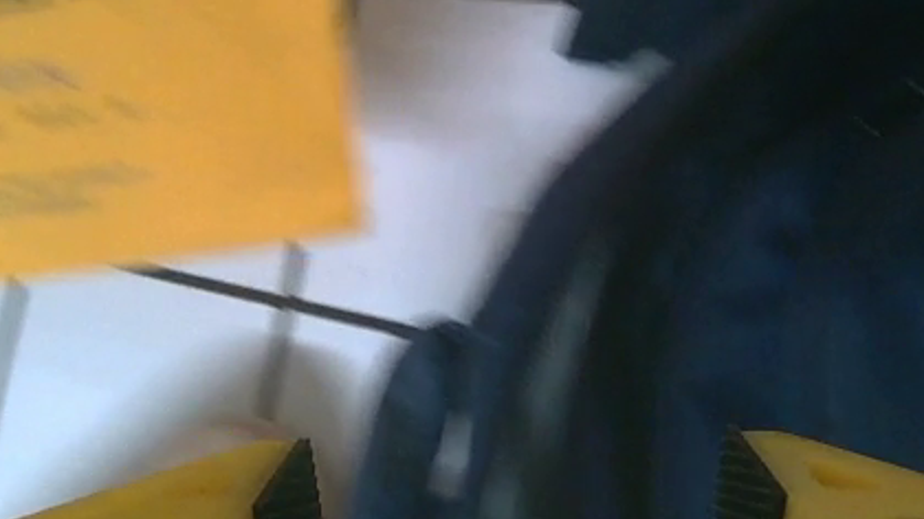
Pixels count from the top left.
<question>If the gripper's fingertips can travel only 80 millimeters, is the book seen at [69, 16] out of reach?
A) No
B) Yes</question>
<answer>B</answer>
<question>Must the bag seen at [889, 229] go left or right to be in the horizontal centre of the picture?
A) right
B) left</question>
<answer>B</answer>
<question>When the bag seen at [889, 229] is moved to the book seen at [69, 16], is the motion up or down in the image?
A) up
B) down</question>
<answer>A</answer>
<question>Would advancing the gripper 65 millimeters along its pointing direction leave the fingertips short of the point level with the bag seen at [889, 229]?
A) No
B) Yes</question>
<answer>B</answer>
